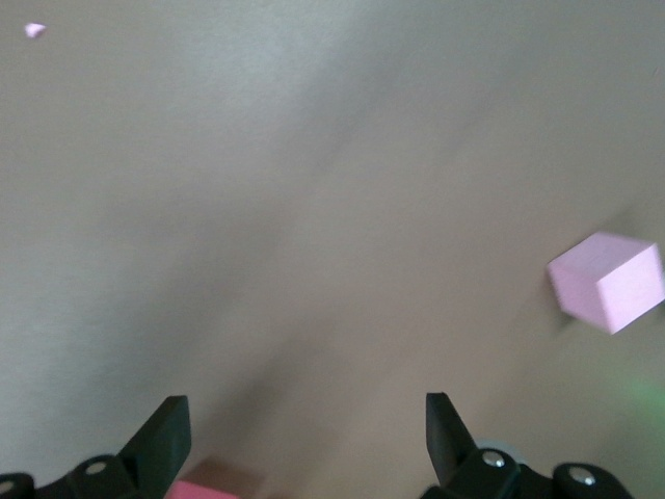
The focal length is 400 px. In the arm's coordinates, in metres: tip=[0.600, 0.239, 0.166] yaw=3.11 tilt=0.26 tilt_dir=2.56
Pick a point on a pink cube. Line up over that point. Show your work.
Pink cube: pixel (606, 280)
Going straight down, the gripper lands at: (272, 275)
Gap right in the image ≈ 0.277 m
Gap up in the image ≈ -0.011 m
Image right, in the arm's axes = (cos(yaw), sin(yaw)) = (cos(3.11), sin(3.11)) = (-1.000, 0.032)
Image up, in the arm's axes = (-sin(yaw), cos(yaw)) = (-0.032, -1.000)
Move = gap right × image right + gap up × image up = 0.277 × (-1.000, 0.032) + (-0.011) × (-0.032, -1.000) = (-0.277, 0.020) m
Goal = tip + move = (0.600, 0.239) + (-0.277, 0.020) = (0.323, 0.259) m
Distance to move = √((-0.277)² + 0.020²) = 0.278 m
Already lined up (within 0.02 m)? 0.278 ≥ 0.02, so no
